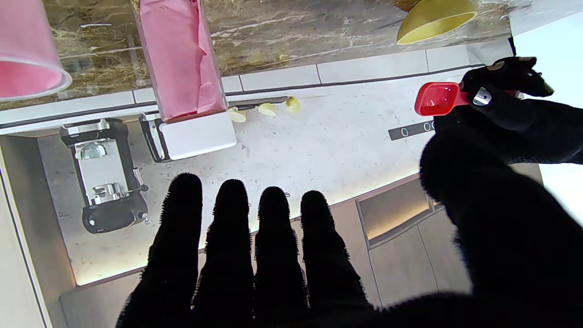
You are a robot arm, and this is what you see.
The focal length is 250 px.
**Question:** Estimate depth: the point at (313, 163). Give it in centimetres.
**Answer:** ~67.0cm

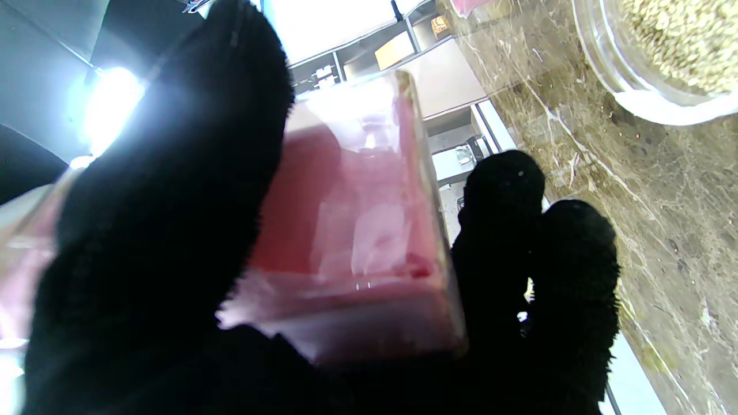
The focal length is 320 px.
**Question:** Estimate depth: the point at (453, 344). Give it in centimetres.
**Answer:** ~7.7cm

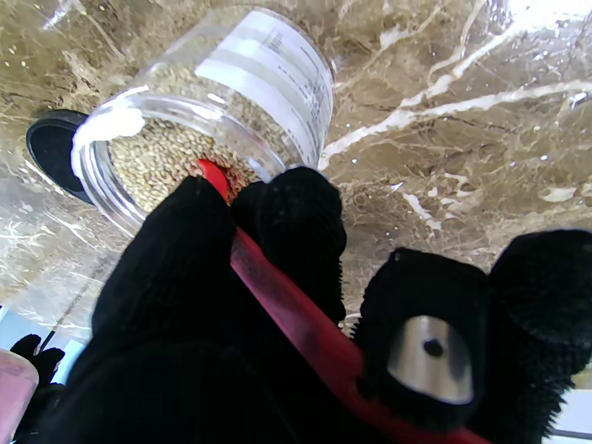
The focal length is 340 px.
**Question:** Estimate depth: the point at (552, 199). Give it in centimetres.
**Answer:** ~19.8cm

